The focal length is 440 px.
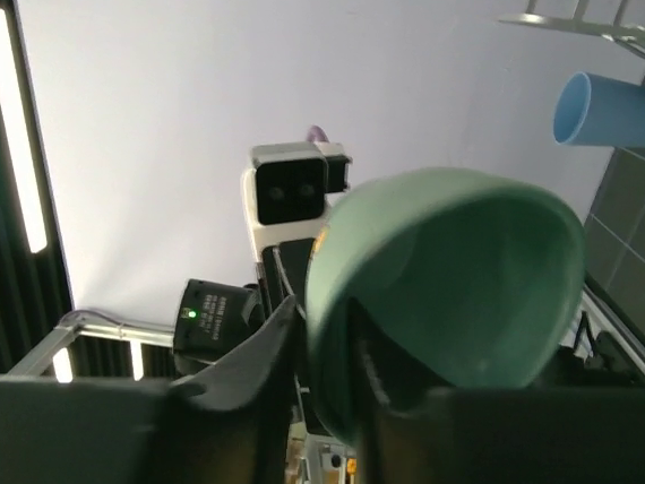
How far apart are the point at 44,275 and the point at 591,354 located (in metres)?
2.321

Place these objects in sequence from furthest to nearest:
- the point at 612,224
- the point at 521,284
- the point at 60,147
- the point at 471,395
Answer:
the point at 60,147 > the point at 612,224 > the point at 521,284 > the point at 471,395

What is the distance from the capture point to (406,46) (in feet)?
2.163

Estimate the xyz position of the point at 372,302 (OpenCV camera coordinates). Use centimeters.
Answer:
(1.9, 2.3, 17.0)

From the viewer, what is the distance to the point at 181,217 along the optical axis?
0.810m

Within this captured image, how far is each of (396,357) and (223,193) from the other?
0.726m

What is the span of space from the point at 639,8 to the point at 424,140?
0.337 meters

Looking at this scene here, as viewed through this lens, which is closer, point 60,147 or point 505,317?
point 505,317

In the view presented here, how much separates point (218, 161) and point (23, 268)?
1.776 metres

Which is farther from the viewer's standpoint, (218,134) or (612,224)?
(218,134)

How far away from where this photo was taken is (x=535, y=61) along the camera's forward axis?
650 millimetres

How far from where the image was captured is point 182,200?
2.609ft

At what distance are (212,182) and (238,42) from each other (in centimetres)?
23.2

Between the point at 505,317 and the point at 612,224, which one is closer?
the point at 505,317

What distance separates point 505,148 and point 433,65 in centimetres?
17.7

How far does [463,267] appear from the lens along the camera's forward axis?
0.166 meters

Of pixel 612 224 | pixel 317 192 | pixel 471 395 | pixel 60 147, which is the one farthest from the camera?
pixel 60 147

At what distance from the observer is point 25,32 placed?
69.5cm

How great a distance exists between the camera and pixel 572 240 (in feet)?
0.435

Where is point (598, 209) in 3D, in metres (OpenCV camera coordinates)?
(0.424, -0.049, 0.668)

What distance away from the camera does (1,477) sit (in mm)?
30

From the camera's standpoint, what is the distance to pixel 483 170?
72.7cm

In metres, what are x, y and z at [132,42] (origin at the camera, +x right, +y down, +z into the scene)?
(-0.292, -0.308, 0.688)
